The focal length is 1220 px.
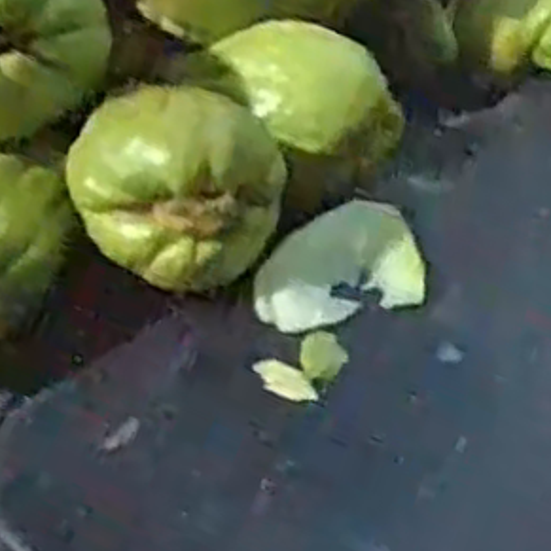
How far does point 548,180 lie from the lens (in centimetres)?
61.5

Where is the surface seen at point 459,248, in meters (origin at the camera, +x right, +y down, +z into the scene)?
(0.083, -0.012, 0.551)

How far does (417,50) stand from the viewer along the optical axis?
73.0cm

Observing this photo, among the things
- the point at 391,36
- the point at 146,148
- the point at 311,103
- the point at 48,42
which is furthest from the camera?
the point at 391,36

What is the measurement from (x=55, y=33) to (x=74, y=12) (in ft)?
0.08

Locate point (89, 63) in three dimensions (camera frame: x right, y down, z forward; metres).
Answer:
(-0.088, -0.101, 0.590)

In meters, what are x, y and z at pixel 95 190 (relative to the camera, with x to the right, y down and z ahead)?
(-0.075, -0.036, 0.516)

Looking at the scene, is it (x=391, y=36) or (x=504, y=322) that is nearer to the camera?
(x=504, y=322)

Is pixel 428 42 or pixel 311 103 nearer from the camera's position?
pixel 311 103

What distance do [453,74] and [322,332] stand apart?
0.29 m

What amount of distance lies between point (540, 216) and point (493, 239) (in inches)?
1.42

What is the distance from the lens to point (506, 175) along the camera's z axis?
0.62 m

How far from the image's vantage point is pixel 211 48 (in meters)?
0.63

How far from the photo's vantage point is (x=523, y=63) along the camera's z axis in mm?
734

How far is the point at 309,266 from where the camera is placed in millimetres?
543

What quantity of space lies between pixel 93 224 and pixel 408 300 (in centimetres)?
14.1

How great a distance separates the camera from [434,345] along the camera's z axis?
50.1cm

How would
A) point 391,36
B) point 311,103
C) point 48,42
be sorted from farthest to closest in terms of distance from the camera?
1. point 391,36
2. point 311,103
3. point 48,42

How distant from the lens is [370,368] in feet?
1.61

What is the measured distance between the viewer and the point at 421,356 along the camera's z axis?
497mm

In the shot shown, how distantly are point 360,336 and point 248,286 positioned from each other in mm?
61

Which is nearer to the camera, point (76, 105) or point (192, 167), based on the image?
point (192, 167)

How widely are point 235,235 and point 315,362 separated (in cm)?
6.9
